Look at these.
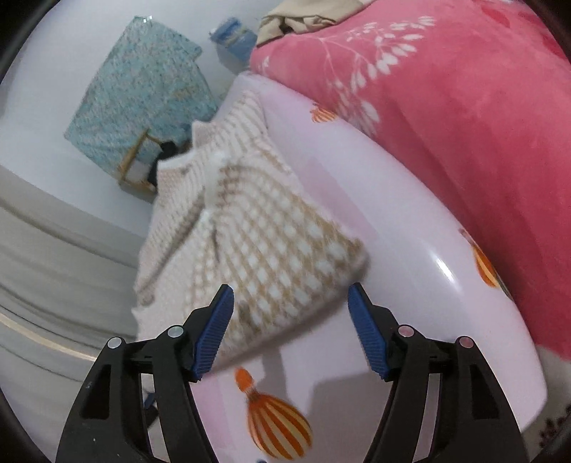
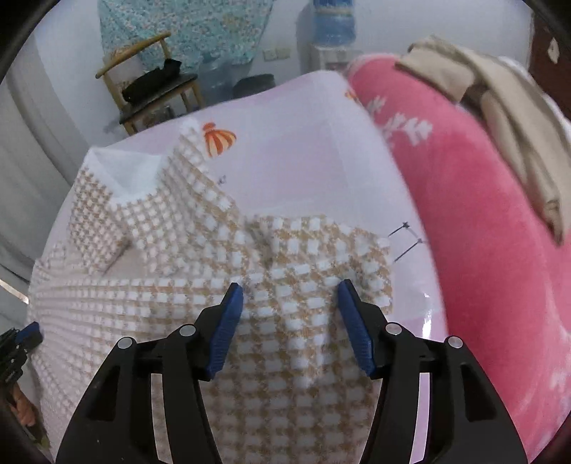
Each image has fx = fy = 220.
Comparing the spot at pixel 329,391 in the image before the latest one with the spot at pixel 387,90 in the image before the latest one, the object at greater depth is the spot at pixel 387,90 in the image before the latest one.
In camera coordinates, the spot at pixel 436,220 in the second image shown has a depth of 13.4cm.
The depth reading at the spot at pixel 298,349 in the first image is 13.6cm.
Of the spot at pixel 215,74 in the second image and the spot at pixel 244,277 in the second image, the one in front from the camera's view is the spot at pixel 244,277 in the second image.
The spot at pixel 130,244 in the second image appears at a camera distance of 16.9cm.
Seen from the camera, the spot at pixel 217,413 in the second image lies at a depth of 8.9cm.
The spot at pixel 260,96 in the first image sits 31.0cm from the camera.
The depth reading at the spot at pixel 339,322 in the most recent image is 10.8cm.
